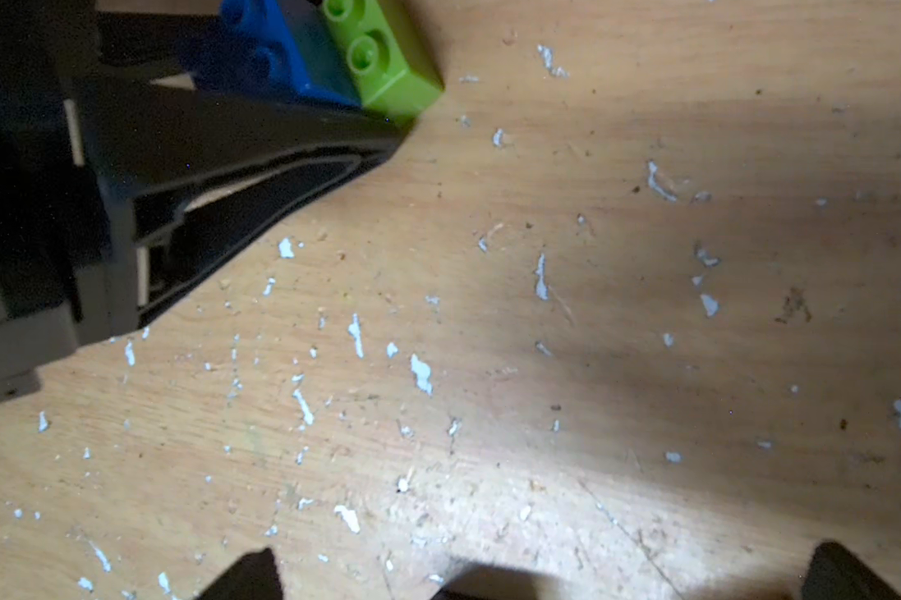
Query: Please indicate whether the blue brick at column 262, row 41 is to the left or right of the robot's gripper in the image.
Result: Left
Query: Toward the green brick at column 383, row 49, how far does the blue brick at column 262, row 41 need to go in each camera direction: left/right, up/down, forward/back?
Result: Right by 0.03 m; down by 0.00 m; forward by 0.00 m
